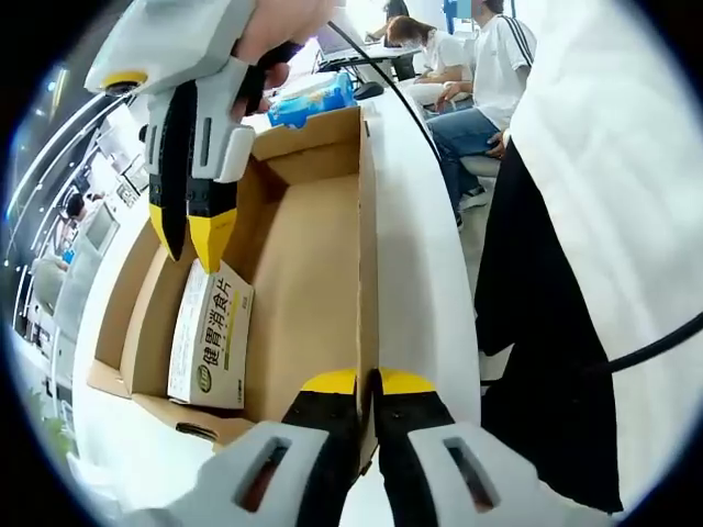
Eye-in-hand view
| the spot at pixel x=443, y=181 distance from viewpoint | 10.0in |
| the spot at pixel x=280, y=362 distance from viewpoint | 6.7in |
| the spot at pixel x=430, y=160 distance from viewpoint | 11.0in |
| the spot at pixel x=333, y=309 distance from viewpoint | 7.4in |
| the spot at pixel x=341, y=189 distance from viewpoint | 10.6in |
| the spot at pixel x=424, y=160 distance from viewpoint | 11.0in |
